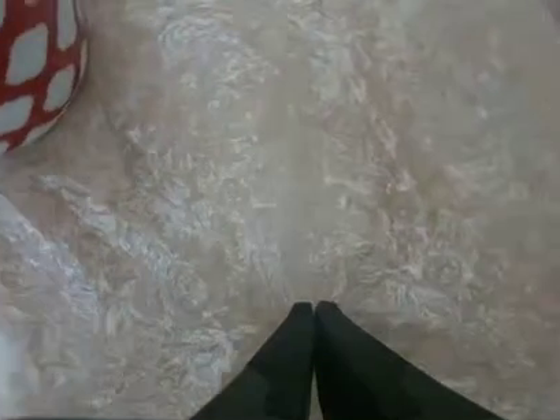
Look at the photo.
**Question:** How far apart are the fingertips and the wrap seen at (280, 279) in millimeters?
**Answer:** 14mm

